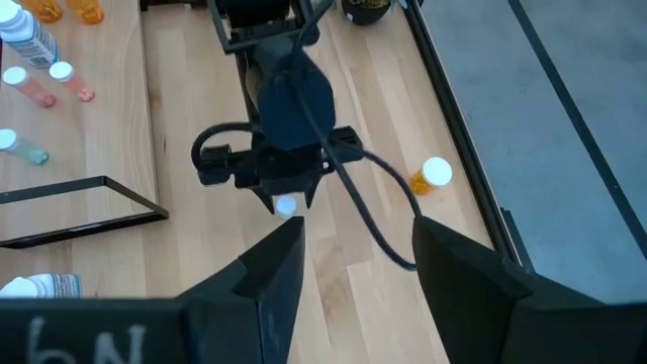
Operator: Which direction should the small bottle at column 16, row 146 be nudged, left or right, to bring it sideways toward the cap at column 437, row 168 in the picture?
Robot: right
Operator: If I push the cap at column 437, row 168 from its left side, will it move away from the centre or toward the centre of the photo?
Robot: away from the centre
